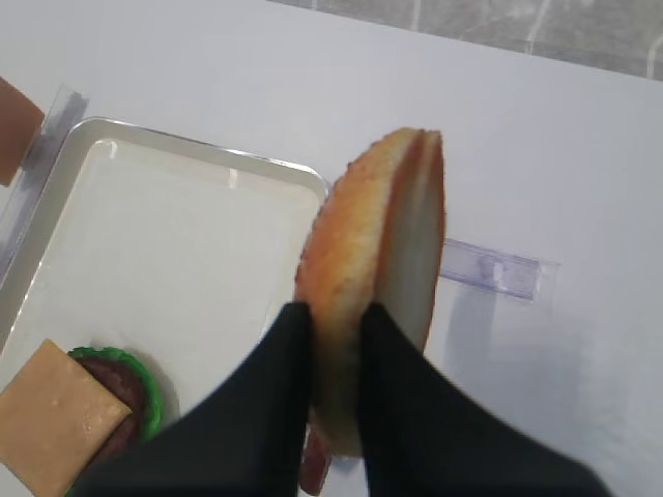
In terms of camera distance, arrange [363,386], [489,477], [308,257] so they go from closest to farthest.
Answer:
[489,477] < [363,386] < [308,257]

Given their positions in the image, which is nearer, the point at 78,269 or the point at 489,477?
the point at 489,477

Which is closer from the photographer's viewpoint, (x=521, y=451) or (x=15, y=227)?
(x=521, y=451)

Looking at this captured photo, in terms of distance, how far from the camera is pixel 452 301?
423 mm

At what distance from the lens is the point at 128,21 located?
1.707 ft

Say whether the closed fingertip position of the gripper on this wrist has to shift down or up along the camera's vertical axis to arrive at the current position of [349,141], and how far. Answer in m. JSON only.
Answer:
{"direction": "up", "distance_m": 0.109}

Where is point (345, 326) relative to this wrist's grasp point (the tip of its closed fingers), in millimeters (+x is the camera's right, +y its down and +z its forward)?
(3, -4, -9)

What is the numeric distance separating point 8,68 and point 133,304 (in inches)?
11.32

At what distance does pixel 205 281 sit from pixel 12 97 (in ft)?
0.779

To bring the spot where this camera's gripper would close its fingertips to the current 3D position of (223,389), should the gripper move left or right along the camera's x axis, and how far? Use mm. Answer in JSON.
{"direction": "left", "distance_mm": 17}

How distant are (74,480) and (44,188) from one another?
24.6cm

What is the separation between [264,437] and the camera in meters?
0.066

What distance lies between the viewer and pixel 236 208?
46.1 cm

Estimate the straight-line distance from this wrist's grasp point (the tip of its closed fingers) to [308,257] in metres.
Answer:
0.021

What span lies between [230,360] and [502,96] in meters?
0.336

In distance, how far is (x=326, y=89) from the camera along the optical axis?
0.483 m

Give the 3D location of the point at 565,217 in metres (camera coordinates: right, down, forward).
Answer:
(0.195, -0.012, 0.429)

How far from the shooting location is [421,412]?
73mm

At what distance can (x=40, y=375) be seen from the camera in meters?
0.387

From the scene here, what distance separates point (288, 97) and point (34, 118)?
0.241 meters

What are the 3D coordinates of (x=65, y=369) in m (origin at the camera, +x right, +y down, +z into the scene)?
(-0.204, 0.104, 0.387)

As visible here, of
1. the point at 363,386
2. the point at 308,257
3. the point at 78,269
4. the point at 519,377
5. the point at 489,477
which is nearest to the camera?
the point at 489,477

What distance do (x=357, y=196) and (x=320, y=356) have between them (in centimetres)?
4.0

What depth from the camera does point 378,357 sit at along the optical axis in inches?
3.59

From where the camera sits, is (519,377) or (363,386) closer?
(363,386)

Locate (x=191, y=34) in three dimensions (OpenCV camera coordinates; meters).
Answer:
(-0.144, -0.198, 0.511)

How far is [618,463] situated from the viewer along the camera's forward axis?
384 mm
